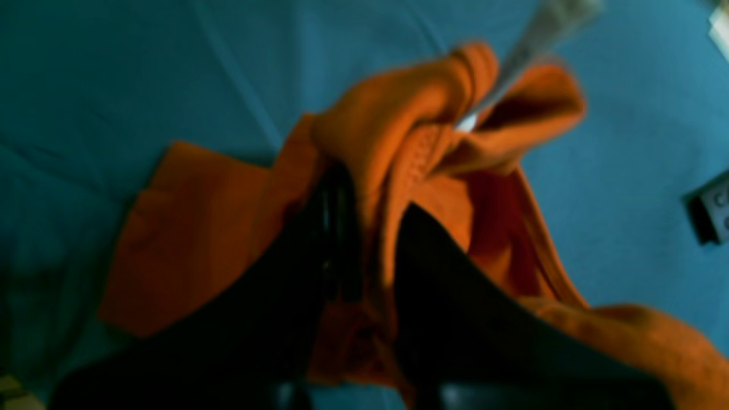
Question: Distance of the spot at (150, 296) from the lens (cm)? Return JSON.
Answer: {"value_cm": 21.8}

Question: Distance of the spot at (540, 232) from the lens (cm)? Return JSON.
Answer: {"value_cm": 21.1}

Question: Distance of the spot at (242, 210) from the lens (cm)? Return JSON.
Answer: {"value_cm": 22.3}

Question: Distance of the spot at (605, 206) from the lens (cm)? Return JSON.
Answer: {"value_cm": 22.5}

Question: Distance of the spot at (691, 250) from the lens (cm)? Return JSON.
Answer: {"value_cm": 22.0}

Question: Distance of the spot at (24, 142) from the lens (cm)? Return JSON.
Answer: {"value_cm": 24.3}

